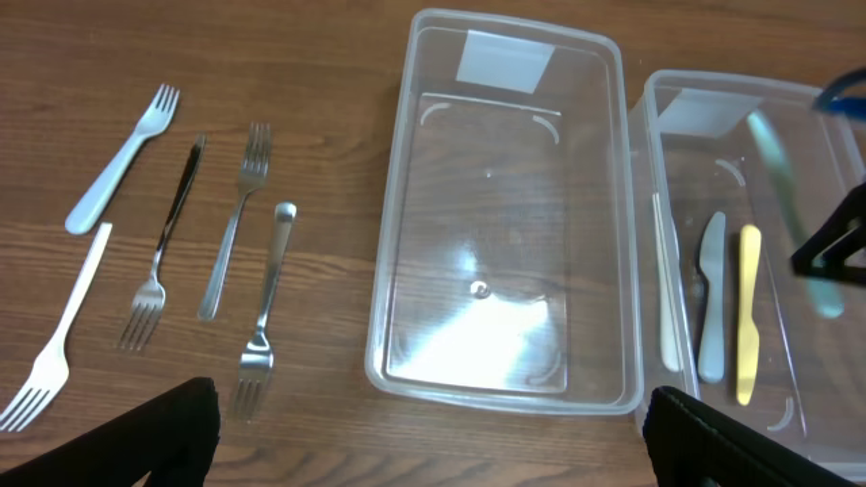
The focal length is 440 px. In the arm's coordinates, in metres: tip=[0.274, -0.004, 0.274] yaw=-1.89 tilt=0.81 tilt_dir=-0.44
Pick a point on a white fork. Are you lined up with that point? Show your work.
White fork: pixel (154, 121)
Where the gripper would land if it went straight down: (390, 403)
Offset right in the image ≈ -0.232 m
Offset up in the image ≈ 0.250 m
Image right, in the arm's axes = (cos(yaw), sin(yaw)) = (cos(-1.89), sin(-1.89)) = (-0.314, -0.949)
Image up, in the arm's axes = (-sin(yaw), cos(yaw)) = (0.949, -0.314)
Move = offset right × image right + offset up × image up = -0.232 × (-0.314, -0.949) + 0.250 × (0.949, -0.314) = (0.310, 0.142) m
New position = tip + move = (0.274, -0.004) + (0.310, 0.142) = (0.584, 0.138) m
Length of the move = √(0.310² + 0.142²) = 0.341 m
Lined up (within 0.02 m)? 0.341 ≥ 0.02, so no
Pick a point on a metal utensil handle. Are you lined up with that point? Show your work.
Metal utensil handle: pixel (284, 214)
Where the gripper would land if it went straight down: (390, 403)
Offset right in the image ≈ -0.102 m
Offset up in the image ≈ 0.162 m
Image right, in the arm's axes = (cos(yaw), sin(yaw)) = (cos(-1.89), sin(-1.89)) = (-0.314, -0.949)
Image up, in the arm's axes = (-sin(yaw), cos(yaw)) = (0.949, -0.314)
Move = offset right × image right + offset up × image up = -0.102 × (-0.314, -0.949) + 0.162 × (0.949, -0.314) = (0.186, 0.046) m
New position = tip + move = (0.274, -0.004) + (0.186, 0.046) = (0.460, 0.042) m
Length of the move = √(0.186² + 0.046²) = 0.192 m
Lined up (within 0.02 m)? 0.192 ≥ 0.02, so no
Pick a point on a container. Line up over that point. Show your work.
Container: pixel (506, 329)
Where the gripper would land if it went straight down: (390, 403)
Offset right in the image ≈ 0.100 m
Offset up in the image ≈ 0.063 m
Image right, in the arm's axes = (cos(yaw), sin(yaw)) = (cos(-1.89), sin(-1.89)) = (-0.314, -0.949)
Image up, in the arm's axes = (-sin(yaw), cos(yaw)) = (0.949, -0.314)
Move = offset right × image right + offset up × image up = 0.100 × (-0.314, -0.949) + 0.063 × (0.949, -0.314) = (0.028, -0.115) m
New position = tip + move = (0.274, -0.004) + (0.028, -0.115) = (0.302, -0.119) m
Length of the move = √(0.028² + (-0.115)²) = 0.118 m
Lined up already (within 0.02 m)? 0.118 ≥ 0.02, so no
